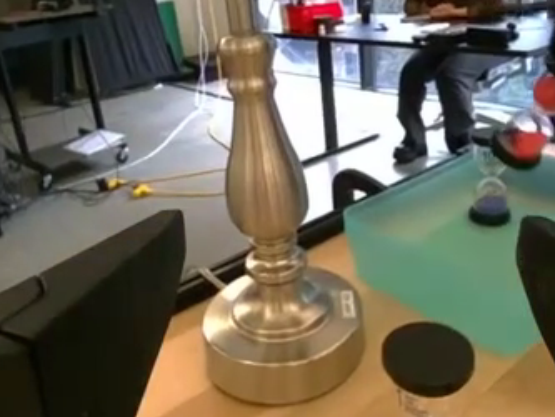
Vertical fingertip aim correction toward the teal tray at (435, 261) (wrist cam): down
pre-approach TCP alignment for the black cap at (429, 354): 5.6 centimeters right, 14.0 centimeters down
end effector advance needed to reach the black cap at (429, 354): 12.5 centimeters
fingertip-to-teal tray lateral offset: 9.7 centimeters right
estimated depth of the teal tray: 42.6 centimeters
